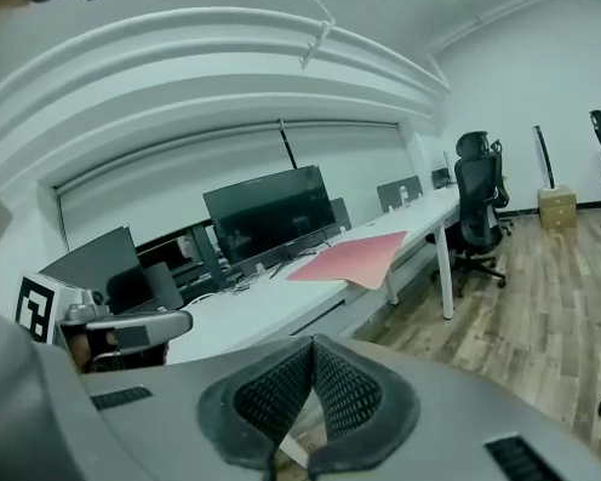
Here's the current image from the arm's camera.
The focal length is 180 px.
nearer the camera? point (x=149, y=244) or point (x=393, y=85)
The nearer one is point (x=149, y=244).
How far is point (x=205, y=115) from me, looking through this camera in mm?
994 mm from the camera.
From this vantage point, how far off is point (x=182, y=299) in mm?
824 mm or so.
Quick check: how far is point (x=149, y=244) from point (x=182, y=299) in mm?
I get 507 mm.
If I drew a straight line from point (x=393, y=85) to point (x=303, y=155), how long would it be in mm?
approx 1576 mm
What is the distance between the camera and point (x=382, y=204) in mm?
Close to 1450 mm.
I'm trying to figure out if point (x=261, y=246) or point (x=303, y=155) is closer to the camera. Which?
Going with point (x=261, y=246).
